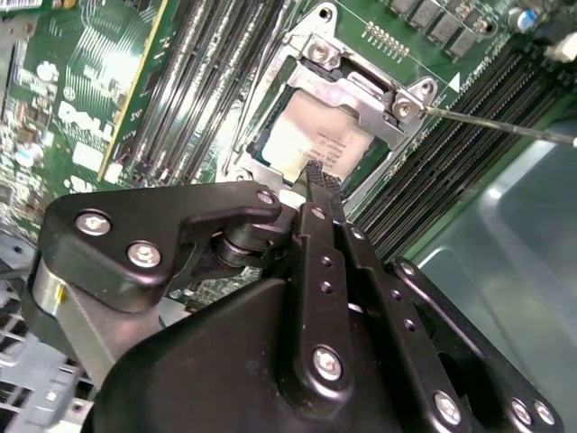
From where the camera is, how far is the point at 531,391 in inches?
3.35

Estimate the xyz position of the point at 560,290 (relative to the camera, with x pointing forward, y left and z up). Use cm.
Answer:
(13.6, -10.5, -2.9)

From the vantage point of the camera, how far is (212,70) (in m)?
0.15

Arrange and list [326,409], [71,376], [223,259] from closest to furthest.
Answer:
[326,409] → [223,259] → [71,376]

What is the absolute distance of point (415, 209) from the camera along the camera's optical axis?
0.641 feet

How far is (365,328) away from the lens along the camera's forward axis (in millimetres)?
87

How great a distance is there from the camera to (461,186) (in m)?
0.19

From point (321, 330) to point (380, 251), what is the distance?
0.15 meters

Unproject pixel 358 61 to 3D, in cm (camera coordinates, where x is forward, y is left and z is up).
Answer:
(15.1, -3.0, 6.5)

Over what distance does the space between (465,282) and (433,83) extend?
0.318ft

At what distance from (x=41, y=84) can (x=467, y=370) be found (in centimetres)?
19.9

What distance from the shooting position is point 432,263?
0.662 feet

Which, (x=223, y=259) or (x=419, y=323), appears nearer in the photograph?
(x=419, y=323)

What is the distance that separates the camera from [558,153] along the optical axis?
16.5cm

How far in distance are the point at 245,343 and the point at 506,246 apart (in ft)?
0.48

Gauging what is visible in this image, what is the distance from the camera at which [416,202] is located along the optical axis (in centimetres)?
19.3

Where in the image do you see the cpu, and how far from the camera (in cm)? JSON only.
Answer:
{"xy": [306, 135], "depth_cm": 16.6}

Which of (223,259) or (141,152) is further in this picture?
(141,152)
